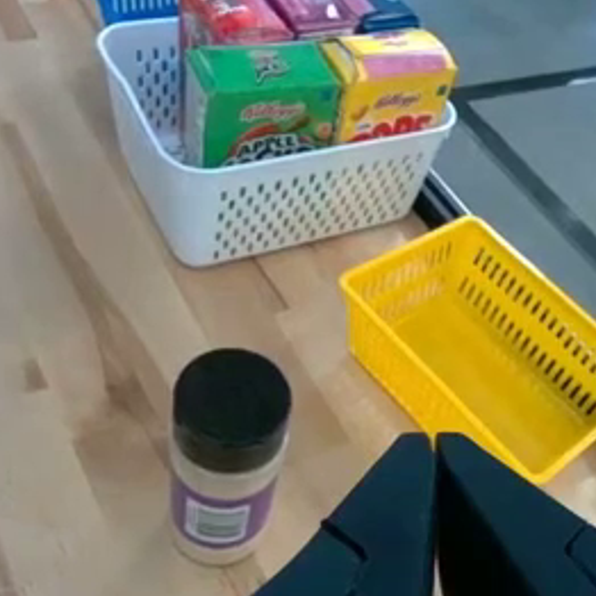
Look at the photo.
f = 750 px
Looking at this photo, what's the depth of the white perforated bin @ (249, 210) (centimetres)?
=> roughly 42.5 centimetres
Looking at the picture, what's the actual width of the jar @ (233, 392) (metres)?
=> roughly 0.044 metres
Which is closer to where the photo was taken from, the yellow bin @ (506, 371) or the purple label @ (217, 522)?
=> the purple label
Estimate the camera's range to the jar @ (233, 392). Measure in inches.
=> roughly 11.0 inches
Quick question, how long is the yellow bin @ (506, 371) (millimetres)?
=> roughly 160 millimetres
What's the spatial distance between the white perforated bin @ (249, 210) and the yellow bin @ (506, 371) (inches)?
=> roughly 7.1 inches
